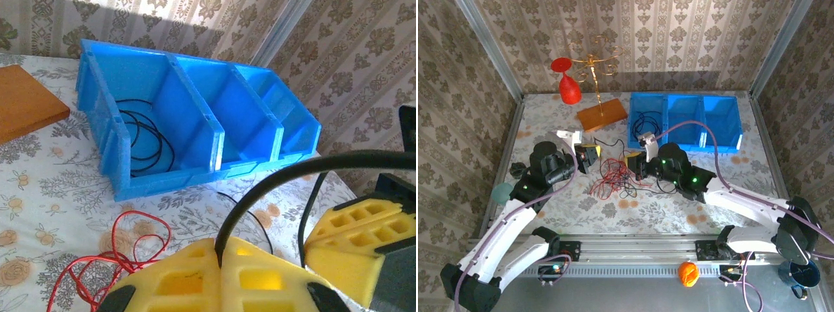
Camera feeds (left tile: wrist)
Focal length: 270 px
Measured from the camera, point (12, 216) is 32.2 cm away.
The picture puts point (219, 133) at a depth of 41.5 cm.
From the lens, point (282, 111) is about 67.0 cm away.
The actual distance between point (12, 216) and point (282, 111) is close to 56.8 cm.
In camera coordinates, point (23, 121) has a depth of 39.0 cm.
